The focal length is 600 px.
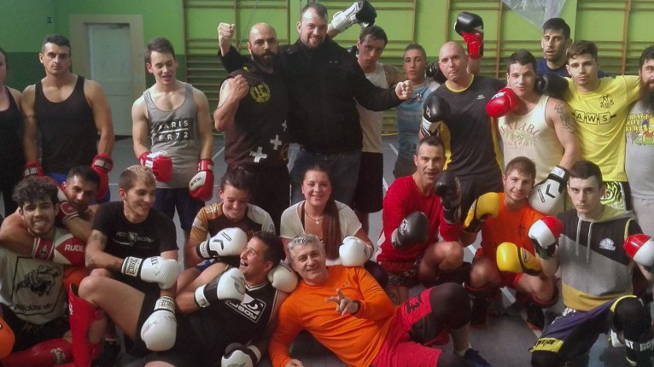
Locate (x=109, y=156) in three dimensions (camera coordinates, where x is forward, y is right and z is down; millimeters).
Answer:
(3664, -1342, -166)

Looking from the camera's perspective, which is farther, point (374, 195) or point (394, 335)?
point (374, 195)

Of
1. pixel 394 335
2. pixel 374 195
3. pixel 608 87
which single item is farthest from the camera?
pixel 374 195

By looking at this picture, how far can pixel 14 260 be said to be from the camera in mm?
3015

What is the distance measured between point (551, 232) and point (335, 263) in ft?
3.66

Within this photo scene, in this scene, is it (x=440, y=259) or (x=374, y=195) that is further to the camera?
(x=374, y=195)

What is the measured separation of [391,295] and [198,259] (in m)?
1.18

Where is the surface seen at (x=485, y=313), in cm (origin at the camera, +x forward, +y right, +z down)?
(362, 95, 78)

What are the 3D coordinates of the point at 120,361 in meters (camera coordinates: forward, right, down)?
(3.10, -1.08, 0.93)

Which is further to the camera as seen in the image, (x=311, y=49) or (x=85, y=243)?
(x=311, y=49)

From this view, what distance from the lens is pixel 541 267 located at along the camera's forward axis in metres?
3.13

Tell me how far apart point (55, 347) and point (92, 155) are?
49.3 inches

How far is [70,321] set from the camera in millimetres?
2832

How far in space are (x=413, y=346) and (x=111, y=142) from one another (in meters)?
2.22

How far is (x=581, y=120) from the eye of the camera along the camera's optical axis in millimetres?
3493

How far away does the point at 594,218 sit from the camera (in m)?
3.07

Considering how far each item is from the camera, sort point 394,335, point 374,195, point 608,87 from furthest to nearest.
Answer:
point 374,195 → point 608,87 → point 394,335

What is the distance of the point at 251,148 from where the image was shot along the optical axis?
3.64m

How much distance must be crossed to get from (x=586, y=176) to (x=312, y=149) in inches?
65.4

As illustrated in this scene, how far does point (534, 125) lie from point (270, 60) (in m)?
1.61

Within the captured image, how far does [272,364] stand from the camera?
303cm

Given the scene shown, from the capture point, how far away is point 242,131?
3.66 meters

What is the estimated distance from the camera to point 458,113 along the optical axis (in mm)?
3764
